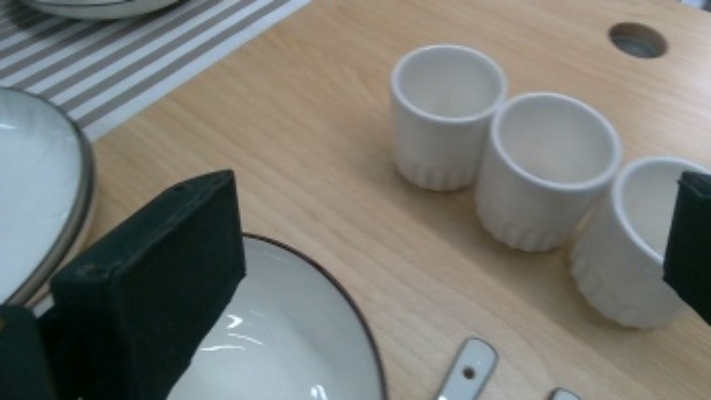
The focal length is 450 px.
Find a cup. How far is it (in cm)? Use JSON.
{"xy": [550, 156], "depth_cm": 25.8}
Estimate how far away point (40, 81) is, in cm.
32.5
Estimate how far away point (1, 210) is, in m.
0.244
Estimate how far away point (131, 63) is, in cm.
34.1
